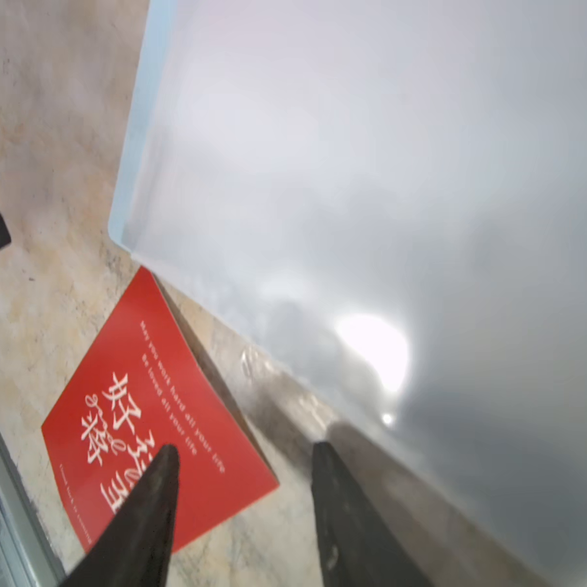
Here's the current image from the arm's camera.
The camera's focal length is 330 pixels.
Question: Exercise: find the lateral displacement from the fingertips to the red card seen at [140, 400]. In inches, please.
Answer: From here, 1.8 in left.

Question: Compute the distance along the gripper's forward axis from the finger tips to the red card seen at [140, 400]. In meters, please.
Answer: That'd be 0.042 m.

